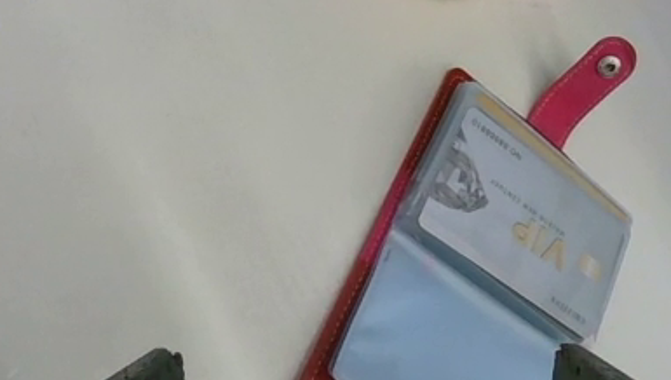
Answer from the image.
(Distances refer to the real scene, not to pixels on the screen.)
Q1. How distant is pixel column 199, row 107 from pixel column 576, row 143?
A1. ~175 mm

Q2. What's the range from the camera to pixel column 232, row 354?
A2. ~228 mm

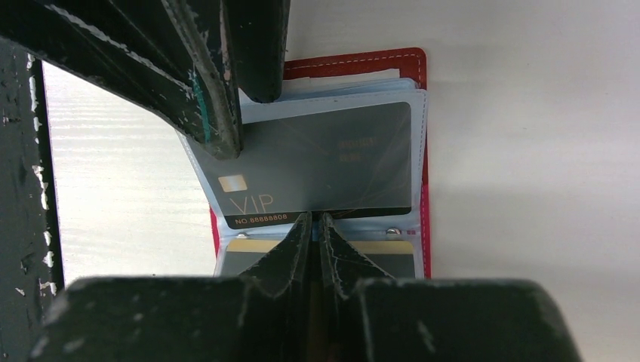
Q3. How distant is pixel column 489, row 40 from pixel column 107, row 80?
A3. ~141 mm

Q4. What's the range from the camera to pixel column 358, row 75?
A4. ~143 mm

